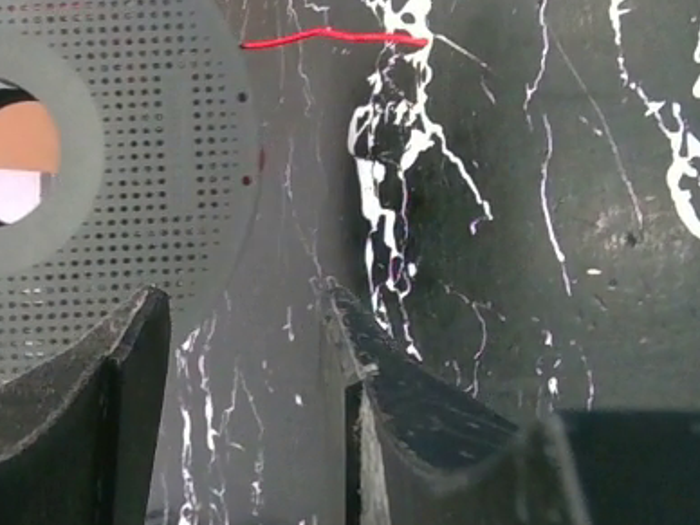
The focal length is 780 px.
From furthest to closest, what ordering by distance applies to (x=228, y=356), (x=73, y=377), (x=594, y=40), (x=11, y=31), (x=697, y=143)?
(x=228, y=356) > (x=11, y=31) > (x=594, y=40) > (x=697, y=143) > (x=73, y=377)

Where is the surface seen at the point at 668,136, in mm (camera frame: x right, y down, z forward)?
(81, -33, 208)

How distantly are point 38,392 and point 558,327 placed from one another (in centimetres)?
17.5

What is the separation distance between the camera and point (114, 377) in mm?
103

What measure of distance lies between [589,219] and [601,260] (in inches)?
0.49

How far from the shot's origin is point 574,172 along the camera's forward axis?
9.11 inches

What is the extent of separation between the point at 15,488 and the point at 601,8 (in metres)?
0.208

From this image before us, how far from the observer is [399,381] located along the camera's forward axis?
9.7 cm

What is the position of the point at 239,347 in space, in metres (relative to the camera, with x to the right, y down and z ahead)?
(-0.058, 0.043, 0.406)

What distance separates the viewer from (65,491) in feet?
0.264

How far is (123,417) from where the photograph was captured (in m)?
0.109

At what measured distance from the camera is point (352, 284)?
12.72 inches

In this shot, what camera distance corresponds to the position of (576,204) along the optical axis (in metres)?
0.232

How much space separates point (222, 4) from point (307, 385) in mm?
223

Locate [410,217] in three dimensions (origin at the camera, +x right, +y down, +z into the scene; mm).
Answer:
(21, -17, 293)

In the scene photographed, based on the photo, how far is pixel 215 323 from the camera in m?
0.429

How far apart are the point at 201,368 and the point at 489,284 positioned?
0.233m

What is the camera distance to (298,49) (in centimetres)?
36.3

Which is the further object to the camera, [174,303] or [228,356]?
[228,356]

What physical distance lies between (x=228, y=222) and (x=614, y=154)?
0.419 feet

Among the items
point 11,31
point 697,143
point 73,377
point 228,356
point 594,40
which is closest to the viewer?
point 73,377

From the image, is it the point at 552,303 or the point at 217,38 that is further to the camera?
the point at 217,38

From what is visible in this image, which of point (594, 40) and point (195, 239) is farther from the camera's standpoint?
point (195, 239)
